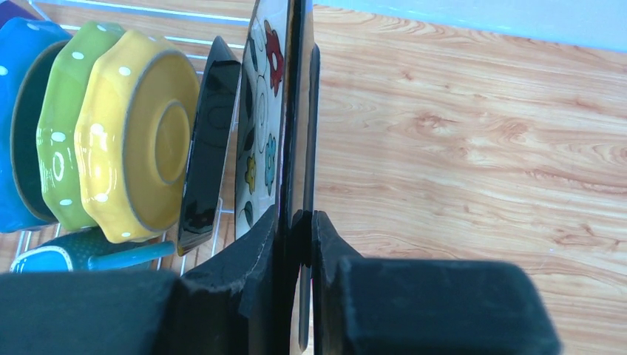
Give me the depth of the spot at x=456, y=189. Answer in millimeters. 414
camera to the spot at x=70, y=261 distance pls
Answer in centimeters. 25.6
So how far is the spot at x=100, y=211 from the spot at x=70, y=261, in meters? 0.067
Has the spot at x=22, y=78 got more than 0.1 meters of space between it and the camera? yep
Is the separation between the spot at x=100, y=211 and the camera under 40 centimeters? yep
